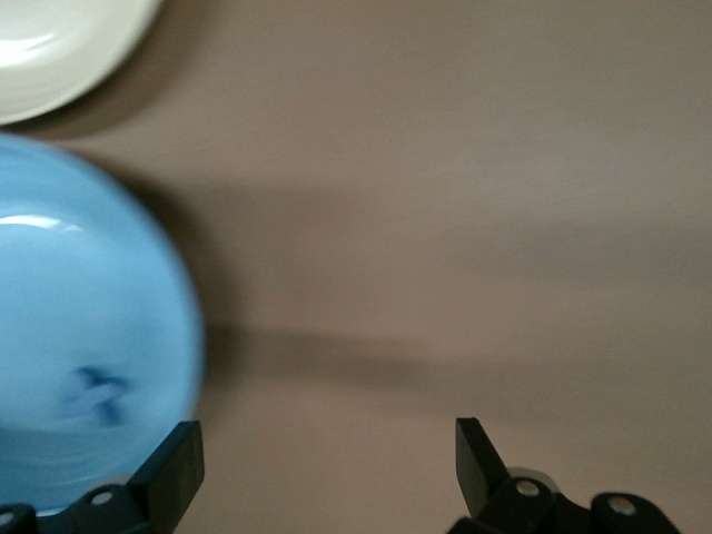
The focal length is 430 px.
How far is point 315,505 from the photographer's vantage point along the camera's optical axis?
255 mm

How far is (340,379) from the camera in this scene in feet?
0.790

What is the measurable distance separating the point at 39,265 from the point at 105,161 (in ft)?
0.215

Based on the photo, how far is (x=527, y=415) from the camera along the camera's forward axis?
24.5cm

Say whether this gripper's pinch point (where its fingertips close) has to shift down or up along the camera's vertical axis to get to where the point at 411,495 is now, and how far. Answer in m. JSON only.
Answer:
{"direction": "down", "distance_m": 0.075}

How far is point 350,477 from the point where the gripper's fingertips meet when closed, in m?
0.109

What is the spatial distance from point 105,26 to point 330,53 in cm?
10.9

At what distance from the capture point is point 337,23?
20.8cm

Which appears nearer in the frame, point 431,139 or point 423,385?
point 431,139

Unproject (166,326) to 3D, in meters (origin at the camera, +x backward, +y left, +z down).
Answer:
(-0.229, 0.103, 0.031)

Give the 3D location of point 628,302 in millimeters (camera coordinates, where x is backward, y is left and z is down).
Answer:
(-234, -147, 18)

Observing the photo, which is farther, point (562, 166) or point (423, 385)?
point (423, 385)

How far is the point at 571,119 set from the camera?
0.710 feet

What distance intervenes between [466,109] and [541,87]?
0.039 m

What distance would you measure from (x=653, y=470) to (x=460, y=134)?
227 millimetres

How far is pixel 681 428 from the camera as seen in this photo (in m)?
0.248

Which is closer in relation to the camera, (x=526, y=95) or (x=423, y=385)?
(x=526, y=95)

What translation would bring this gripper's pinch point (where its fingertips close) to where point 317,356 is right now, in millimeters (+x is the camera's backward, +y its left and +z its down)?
(-75, 12, -11)

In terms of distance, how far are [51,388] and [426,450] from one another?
0.700 ft

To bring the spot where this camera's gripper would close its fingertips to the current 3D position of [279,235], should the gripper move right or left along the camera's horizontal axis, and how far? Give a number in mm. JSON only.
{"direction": "left", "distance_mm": 30}

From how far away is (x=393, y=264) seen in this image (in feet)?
0.752

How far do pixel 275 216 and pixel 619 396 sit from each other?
21.8 cm

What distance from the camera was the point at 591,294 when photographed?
233 mm

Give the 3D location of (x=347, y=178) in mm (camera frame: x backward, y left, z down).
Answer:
(-221, 6, -46)

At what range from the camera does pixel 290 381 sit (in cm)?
24.1
